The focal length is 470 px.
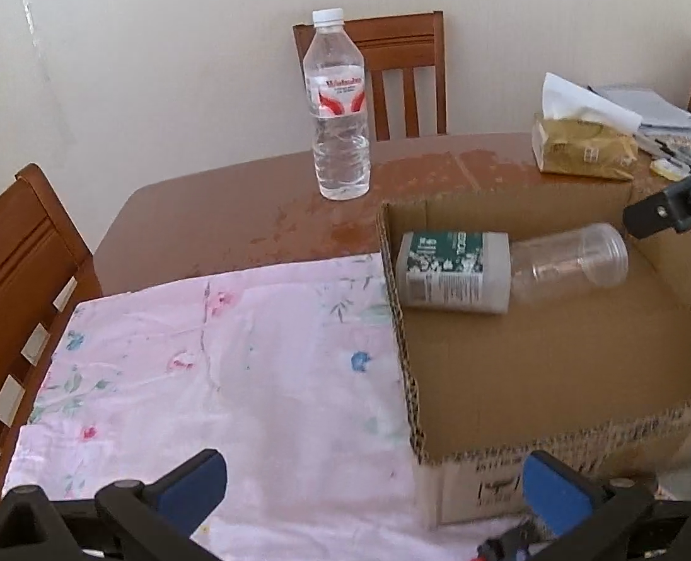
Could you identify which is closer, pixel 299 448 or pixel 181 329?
pixel 299 448

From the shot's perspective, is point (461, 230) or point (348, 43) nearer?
point (461, 230)

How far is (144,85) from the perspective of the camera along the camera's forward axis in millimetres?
1145

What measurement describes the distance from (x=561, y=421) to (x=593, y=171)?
0.395 m

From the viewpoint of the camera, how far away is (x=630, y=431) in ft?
0.598

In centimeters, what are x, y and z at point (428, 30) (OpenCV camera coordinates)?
(20.2, -65.9, 108.9)

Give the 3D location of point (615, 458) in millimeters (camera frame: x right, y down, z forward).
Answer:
(137, 87, 196)

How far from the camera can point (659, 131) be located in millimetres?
971

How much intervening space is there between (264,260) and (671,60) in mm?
1513

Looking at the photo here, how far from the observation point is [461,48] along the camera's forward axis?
45.73 inches

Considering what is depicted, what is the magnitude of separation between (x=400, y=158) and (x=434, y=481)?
49.7 cm

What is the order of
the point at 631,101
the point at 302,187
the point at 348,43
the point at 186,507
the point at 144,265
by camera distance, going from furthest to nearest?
1. the point at 631,101
2. the point at 302,187
3. the point at 144,265
4. the point at 348,43
5. the point at 186,507

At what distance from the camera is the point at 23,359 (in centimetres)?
44.3

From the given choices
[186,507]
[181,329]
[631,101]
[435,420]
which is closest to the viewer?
[186,507]

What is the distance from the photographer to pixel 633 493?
7.7 cm

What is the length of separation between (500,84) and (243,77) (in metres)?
0.712

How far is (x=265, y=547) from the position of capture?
22.9cm

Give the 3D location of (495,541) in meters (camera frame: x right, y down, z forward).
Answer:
(0.071, 0.123, 0.190)

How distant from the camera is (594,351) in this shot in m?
0.298

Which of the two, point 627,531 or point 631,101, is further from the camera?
point 631,101

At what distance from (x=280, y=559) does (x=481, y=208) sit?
0.308m

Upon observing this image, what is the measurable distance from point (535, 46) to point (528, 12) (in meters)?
0.107

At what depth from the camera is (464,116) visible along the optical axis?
1284mm
